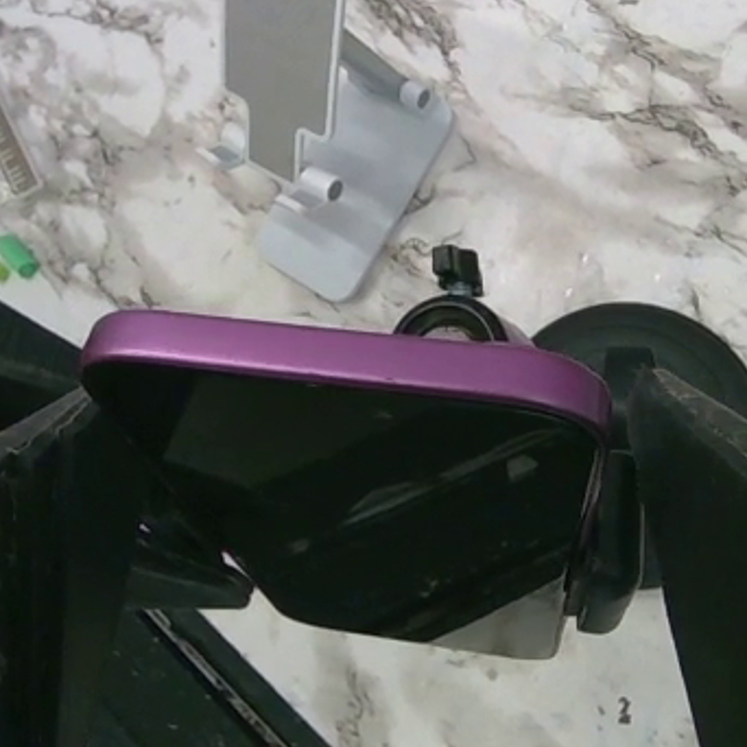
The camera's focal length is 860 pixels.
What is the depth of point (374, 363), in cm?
11.2
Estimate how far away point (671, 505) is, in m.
0.124
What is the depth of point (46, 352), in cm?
16.5
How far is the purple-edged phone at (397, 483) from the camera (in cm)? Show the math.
Real size ~ 6.8 cm
Endpoints: (150, 448), (591, 511)
Size in pixels = sqrt((591 - 150)**2 + (511 - 448)**2) = 445 px
Depth = focal length * real size / size in pixels = 860 * 6.8 / 445 = 13.1 cm
